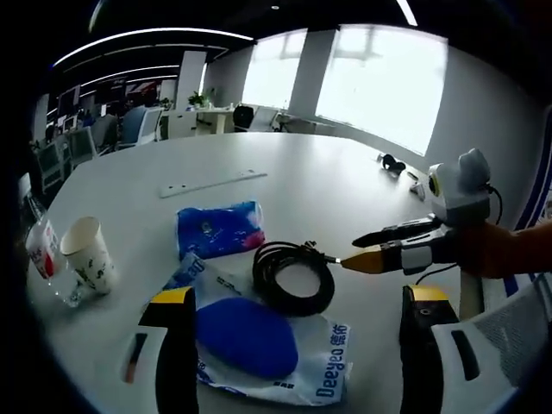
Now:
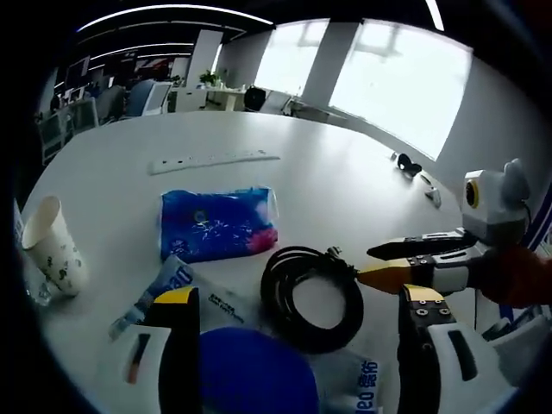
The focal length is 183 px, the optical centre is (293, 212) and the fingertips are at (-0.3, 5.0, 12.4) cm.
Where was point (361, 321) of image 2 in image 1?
[333, 292]
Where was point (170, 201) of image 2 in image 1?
[183, 216]
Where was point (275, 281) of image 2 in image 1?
[262, 268]
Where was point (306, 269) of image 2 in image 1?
[285, 258]
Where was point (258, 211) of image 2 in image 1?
[249, 219]
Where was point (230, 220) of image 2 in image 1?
[229, 227]
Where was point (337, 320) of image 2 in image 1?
[314, 291]
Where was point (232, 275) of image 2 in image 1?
[232, 265]
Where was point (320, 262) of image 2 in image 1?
[298, 252]
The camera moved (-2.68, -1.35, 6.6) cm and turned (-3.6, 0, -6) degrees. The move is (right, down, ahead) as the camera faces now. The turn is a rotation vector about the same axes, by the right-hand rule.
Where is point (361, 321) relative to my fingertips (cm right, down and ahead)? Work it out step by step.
In image 1: (333, 292)
Lens distortion: too large to triangulate
Depth by eye ≈ 14.8 cm
Right of the camera ≈ 6.8 cm
Down from the camera ≈ 10.8 cm
From the fingertips = (right, down, depth) − fingertips = (6.8, 10.8, 14.8) − (-0.3, 5.0, 12.4) = (7.1, 5.8, 2.4) cm
Is that point where the fingertips would close? no
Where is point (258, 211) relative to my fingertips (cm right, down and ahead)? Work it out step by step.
In image 1: (249, 219)
Lens distortion: small
With the camera's turn undone = (249, 219) rotated by (3.6, 0, 6) degrees = (249, 203)
Shift in x = 249 − 258 = -9 px, too small to triangulate
Depth by eye ≈ 21.5 cm
Right of the camera = (x − centre x) × depth ÷ focal length = (258 − 293) × 21.5 ÷ 183 = -4.1 cm
Down from the camera = (y − centre y) × depth ÷ focal length = (211 − 212) × 21.5 ÷ 183 = -0.1 cm
From the fingertips = (right, down, depth) − fingertips = (-4.1, -0.1, 21.5) − (-0.3, 5.0, 12.4) = (-3.8, -5.1, 9.1) cm
Is that point where the fingertips would close? no
